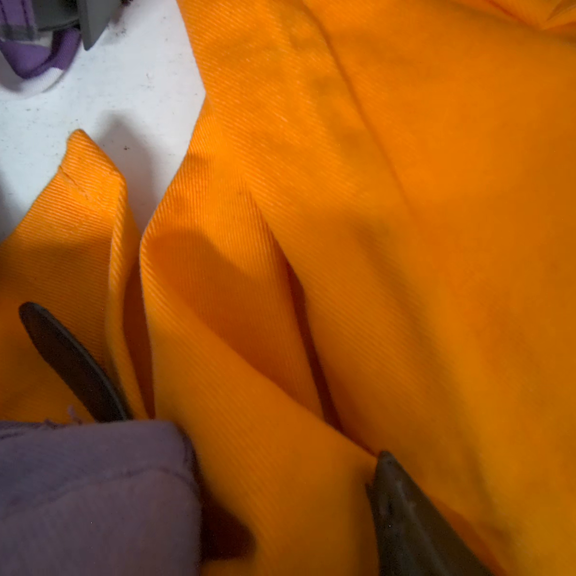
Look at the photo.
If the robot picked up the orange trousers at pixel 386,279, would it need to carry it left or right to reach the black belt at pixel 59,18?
Left
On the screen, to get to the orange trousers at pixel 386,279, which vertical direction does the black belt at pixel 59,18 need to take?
Down
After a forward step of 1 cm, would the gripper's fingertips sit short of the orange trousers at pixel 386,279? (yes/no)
Yes
